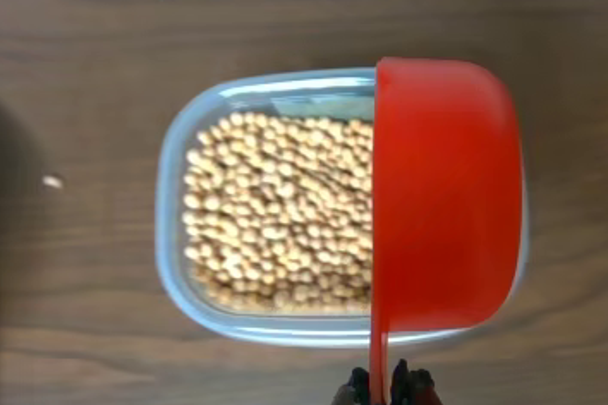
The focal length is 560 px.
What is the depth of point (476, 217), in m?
0.096
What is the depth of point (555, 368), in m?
0.290
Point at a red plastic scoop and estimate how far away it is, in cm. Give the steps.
Location: (449, 162)
Endpoints: (373, 231), (519, 233)
Apparent span = √((519 - 373)² + (233 - 231)²) = 146 px
Real span ≈ 2.6 cm
Depth = focal length · real span / apparent span = 560 · 2.6 / 146 = 10.0 cm
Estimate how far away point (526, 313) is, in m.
0.296
